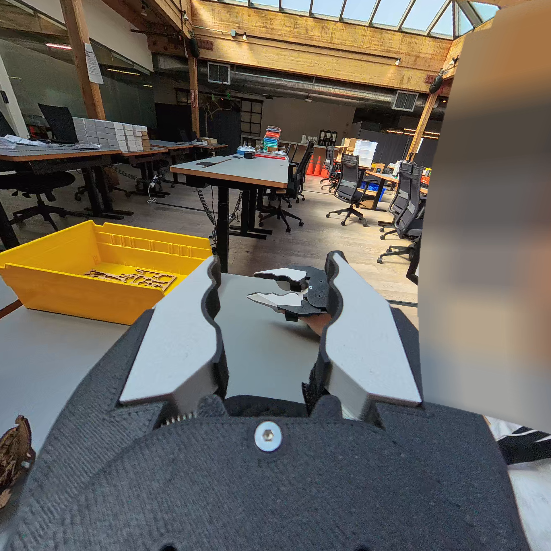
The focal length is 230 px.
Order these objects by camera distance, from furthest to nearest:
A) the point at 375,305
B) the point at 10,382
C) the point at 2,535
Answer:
the point at 10,382, the point at 2,535, the point at 375,305

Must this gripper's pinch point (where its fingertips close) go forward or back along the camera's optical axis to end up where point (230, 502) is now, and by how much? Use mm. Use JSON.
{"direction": "back", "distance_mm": 111}

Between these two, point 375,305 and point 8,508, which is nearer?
point 375,305

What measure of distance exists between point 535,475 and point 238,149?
3667 mm

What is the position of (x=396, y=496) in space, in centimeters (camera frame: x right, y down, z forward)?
(2.2, 4.0, 4.2)

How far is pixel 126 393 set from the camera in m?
0.062

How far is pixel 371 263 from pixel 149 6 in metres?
7.094

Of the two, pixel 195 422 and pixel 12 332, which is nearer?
pixel 195 422

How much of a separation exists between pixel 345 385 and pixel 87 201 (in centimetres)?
415.3

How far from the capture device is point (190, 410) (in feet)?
0.223

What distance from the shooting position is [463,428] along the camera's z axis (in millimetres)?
55

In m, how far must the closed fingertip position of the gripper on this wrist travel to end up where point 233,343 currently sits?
0.298

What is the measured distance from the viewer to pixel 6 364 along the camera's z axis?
32.3 cm

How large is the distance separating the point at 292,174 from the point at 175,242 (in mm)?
2799

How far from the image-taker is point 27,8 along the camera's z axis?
3.599 metres

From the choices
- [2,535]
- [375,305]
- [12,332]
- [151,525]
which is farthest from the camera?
[12,332]

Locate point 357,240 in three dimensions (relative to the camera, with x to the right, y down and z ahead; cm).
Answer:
(113.8, -49.1, 320.0)

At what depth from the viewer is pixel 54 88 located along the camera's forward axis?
4136mm

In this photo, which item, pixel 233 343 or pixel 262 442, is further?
pixel 233 343

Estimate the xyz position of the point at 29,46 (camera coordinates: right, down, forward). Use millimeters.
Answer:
(-3934, -3659, 3691)

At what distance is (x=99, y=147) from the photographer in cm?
233.2

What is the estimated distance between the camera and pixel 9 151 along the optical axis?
1.566 m

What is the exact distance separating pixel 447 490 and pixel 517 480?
43.4 cm

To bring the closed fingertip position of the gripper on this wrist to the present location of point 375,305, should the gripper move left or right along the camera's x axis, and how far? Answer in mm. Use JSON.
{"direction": "right", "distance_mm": 40}

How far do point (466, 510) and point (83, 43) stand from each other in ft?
16.899

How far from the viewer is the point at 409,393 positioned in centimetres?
6.2

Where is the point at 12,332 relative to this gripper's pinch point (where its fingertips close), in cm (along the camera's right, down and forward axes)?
(-42.0, 10.5, 21.6)
